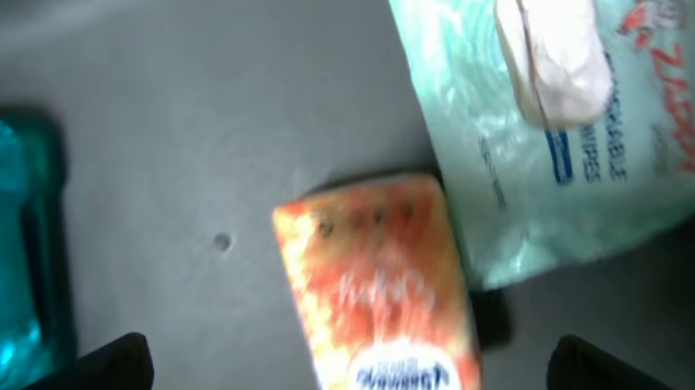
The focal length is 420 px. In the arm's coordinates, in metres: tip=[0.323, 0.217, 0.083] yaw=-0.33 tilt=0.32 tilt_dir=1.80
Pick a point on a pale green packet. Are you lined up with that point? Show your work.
Pale green packet: pixel (563, 196)
Spot straight below the gripper: (365, 299)
Error right in the image ~ 0.059 m
Error up in the image ~ 0.033 m
Image right, in the arm's axes = (cos(yaw), sin(yaw)) = (cos(-0.33), sin(-0.33)) = (0.946, -0.324)
Image up, in the arm's axes = (-sin(yaw), cos(yaw)) = (0.324, 0.946)
Move = error right * image right + error up * image up = 0.059 * (0.946, -0.324) + 0.033 * (0.324, 0.946) = (0.067, 0.012) m
New position = tip + move = (0.323, 0.217) + (0.067, 0.012) = (0.390, 0.229) m
Distance to move = sqrt(0.067**2 + 0.012**2) = 0.068 m
Lined up (within 0.02 m)? 0.068 >= 0.02, so no
